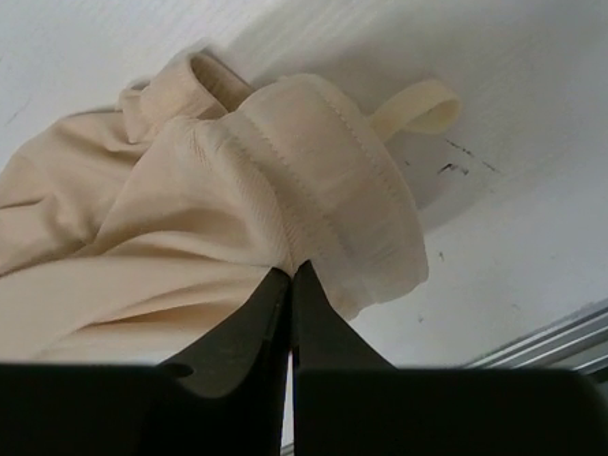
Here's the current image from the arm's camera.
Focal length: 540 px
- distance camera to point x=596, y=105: 23.7 cm
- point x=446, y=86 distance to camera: 23.5 cm
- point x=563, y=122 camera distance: 24.3 cm
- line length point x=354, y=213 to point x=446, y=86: 9.9 cm
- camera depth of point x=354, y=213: 17.0 cm
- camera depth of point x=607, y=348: 33.1 cm
